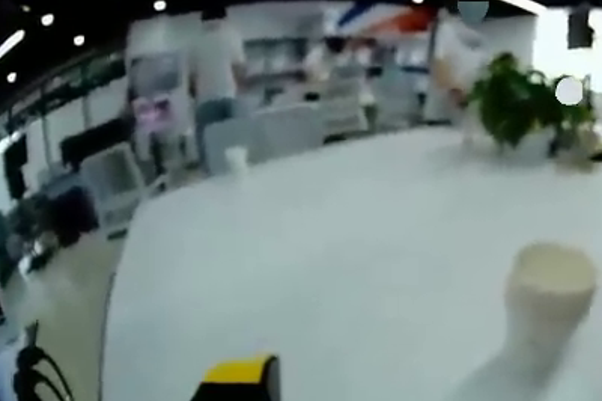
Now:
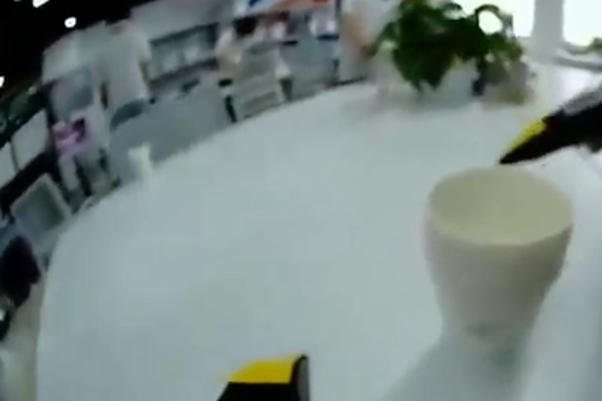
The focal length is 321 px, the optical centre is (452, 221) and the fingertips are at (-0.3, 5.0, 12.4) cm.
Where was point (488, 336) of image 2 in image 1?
[534, 354]
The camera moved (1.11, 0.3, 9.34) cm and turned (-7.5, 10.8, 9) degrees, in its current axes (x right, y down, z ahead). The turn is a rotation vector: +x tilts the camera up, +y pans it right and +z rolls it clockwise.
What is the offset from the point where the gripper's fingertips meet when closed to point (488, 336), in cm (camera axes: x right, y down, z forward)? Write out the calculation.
Same point in image 1: (534, 354)
Lens distortion: too large to triangulate
Estimated depth ≈ 17.8 cm
Right of the camera ≈ 2.1 cm
Down from the camera ≈ 6.7 cm
From the fingertips = (right, down, depth) - fingertips = (2.1, 6.7, 17.8) - (-0.3, 5.0, 12.4) = (2.4, 1.7, 5.4) cm
Between the fingers? no
